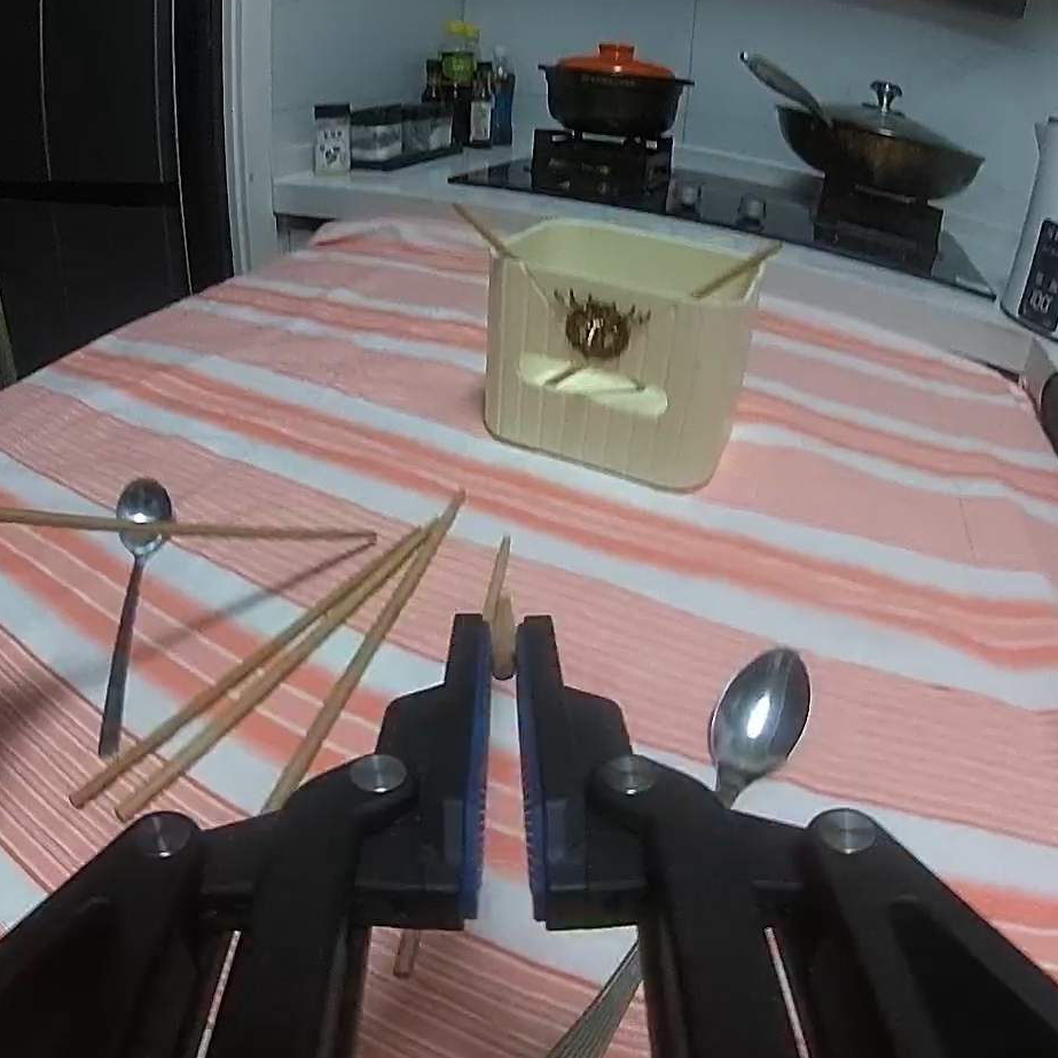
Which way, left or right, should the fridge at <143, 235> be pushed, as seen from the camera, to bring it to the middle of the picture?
Right
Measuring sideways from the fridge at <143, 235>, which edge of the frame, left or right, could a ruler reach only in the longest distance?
Right
